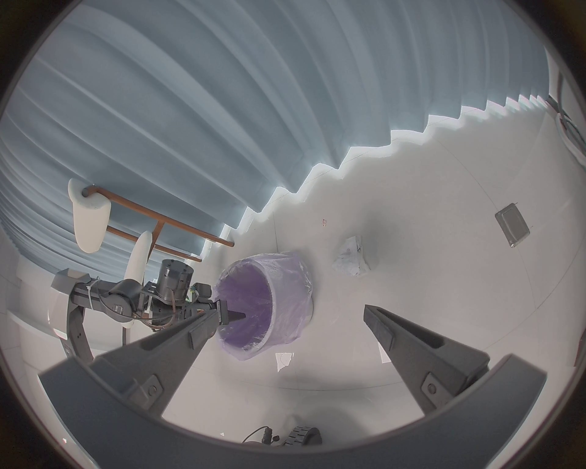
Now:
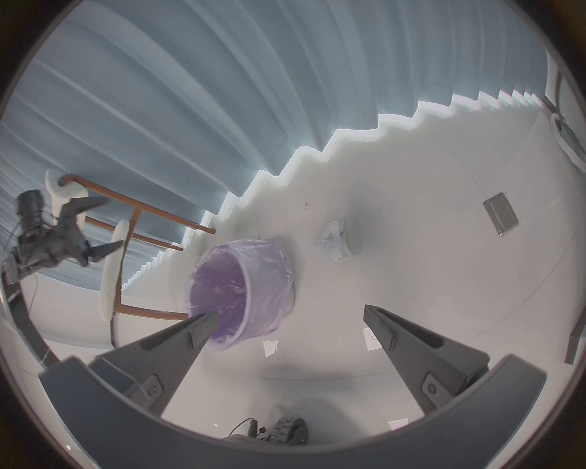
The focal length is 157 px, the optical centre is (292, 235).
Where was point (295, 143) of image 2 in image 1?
[311, 160]
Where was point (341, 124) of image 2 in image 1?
[355, 141]
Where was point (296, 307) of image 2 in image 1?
[314, 319]
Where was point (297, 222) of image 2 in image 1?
[315, 237]
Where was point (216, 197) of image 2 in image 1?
[235, 211]
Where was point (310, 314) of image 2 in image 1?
[328, 326]
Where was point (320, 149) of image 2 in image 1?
[336, 167]
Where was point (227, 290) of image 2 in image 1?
[249, 301]
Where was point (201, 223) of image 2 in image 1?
[221, 236]
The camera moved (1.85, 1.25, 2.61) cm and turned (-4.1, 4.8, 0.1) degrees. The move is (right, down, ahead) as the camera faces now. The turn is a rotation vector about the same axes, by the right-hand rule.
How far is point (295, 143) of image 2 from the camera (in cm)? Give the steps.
Match in image 1: (311, 160)
Lens distortion: too large to triangulate
Depth by eye ≈ 61.6 cm
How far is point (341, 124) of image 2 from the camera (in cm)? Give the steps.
Match in image 1: (355, 141)
Lens distortion: too large to triangulate
Depth by eye ≈ 55.0 cm
